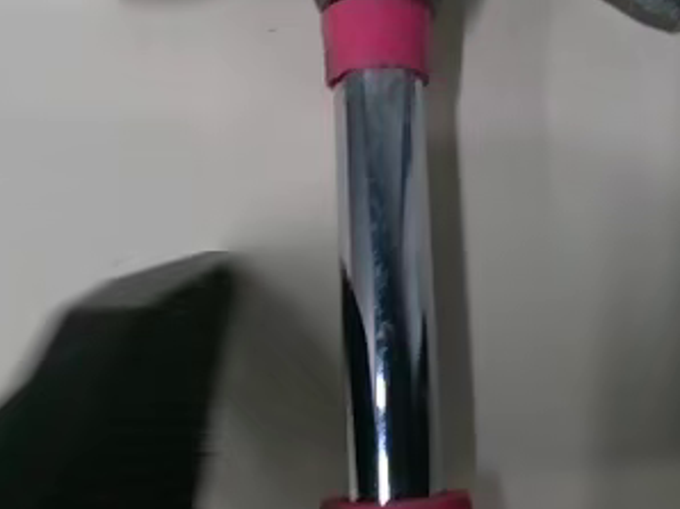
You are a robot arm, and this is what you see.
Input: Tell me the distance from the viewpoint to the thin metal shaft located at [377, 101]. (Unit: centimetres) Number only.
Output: 9.4
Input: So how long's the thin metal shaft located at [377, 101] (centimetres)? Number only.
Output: 4.4
